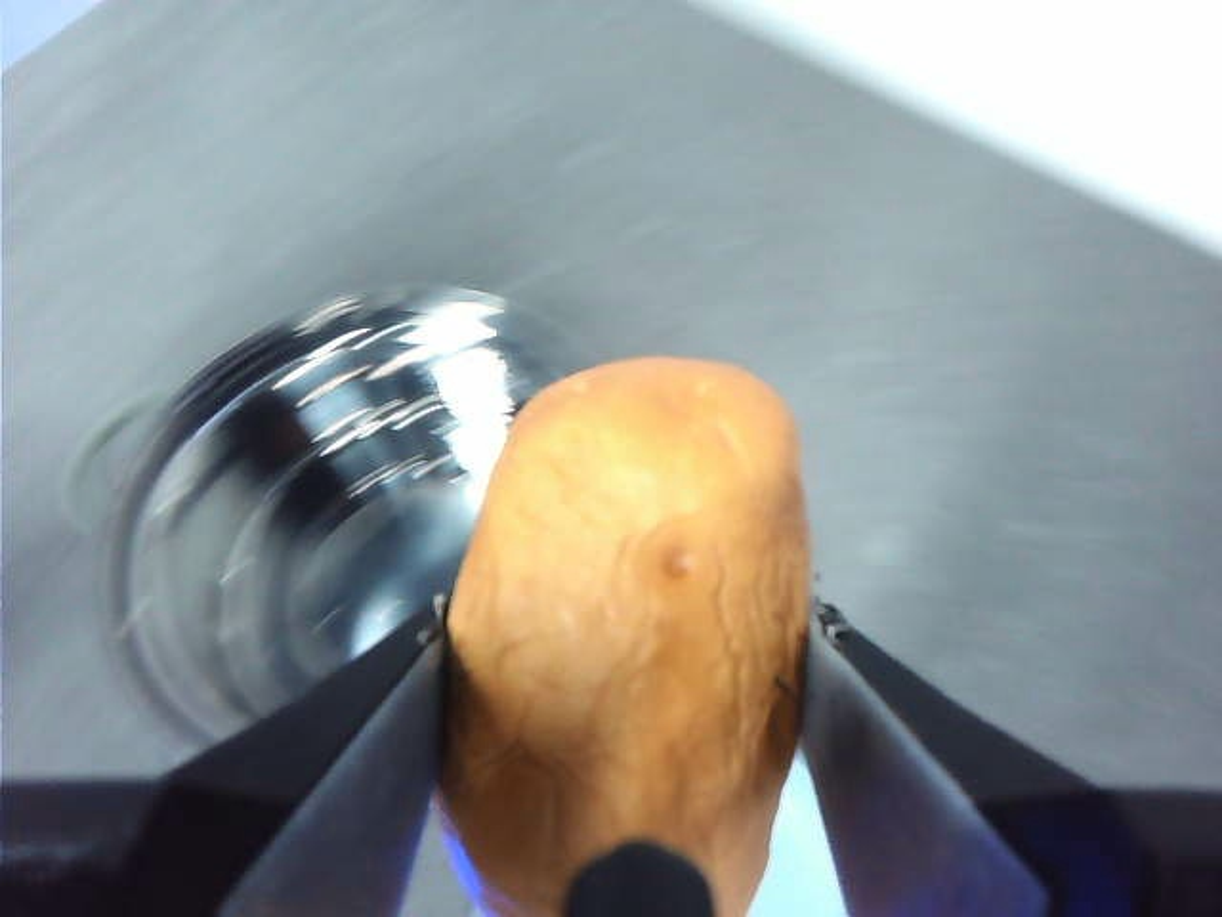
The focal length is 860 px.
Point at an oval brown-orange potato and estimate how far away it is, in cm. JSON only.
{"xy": [634, 587], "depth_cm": 10.5}
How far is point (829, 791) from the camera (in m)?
0.11
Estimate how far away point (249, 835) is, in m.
0.07
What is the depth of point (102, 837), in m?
0.05
